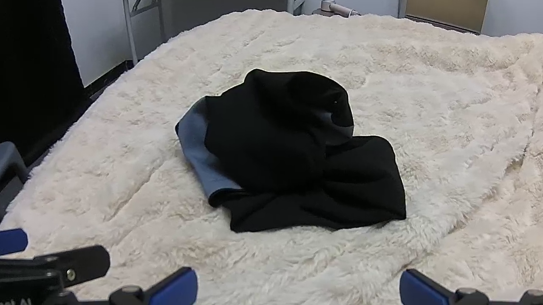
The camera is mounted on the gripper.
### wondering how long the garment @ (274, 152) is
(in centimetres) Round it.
25 centimeters

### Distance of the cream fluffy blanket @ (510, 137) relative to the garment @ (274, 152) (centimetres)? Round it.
36 centimeters

